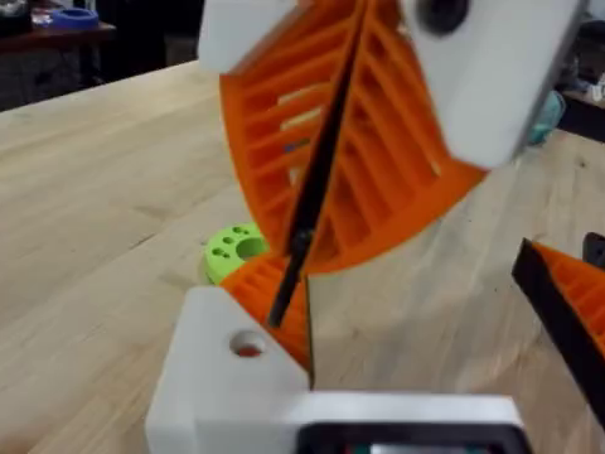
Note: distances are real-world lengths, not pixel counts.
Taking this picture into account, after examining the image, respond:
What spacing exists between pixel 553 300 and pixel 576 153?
0.737 meters

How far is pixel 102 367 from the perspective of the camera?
1.042 feet

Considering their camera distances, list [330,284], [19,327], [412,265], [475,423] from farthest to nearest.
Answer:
1. [412,265]
2. [330,284]
3. [19,327]
4. [475,423]

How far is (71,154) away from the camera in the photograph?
1.762 feet

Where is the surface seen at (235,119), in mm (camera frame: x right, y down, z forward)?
(-23, -37, 158)

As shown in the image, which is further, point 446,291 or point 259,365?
point 446,291

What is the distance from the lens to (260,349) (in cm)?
16.7

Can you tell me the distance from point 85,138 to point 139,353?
1.144 ft

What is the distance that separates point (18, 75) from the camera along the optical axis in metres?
2.393

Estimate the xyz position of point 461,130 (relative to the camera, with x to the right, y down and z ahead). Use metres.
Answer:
(0.039, -0.024, 0.112)

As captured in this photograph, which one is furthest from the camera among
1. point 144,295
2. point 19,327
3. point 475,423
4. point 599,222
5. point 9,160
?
point 599,222

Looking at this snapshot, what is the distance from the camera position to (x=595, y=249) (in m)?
0.473

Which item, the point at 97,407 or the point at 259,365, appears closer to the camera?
the point at 259,365

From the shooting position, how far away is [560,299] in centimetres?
19.0

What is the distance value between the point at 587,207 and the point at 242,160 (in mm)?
636

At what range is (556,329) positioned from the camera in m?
0.190

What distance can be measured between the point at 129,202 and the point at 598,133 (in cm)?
108.4

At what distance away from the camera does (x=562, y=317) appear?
188mm

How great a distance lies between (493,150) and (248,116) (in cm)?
8.1

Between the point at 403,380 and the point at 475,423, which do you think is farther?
the point at 403,380

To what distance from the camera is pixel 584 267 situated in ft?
0.649

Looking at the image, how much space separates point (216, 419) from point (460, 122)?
0.103 m

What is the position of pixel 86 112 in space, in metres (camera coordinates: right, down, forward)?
(-0.293, -0.155, 0.628)
